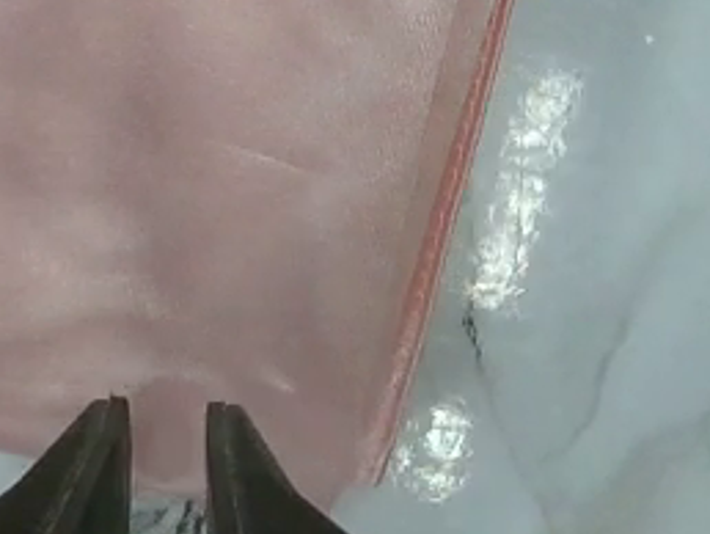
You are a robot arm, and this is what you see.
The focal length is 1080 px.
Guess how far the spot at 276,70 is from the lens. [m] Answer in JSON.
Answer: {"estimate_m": 0.170}
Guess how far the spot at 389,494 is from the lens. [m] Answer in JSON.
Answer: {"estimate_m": 0.191}
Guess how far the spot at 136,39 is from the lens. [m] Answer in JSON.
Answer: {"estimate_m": 0.166}
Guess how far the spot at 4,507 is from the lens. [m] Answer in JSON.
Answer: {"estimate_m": 0.098}
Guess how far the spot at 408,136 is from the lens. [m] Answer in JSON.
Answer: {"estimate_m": 0.174}
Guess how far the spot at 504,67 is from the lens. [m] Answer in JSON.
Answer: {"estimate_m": 0.173}
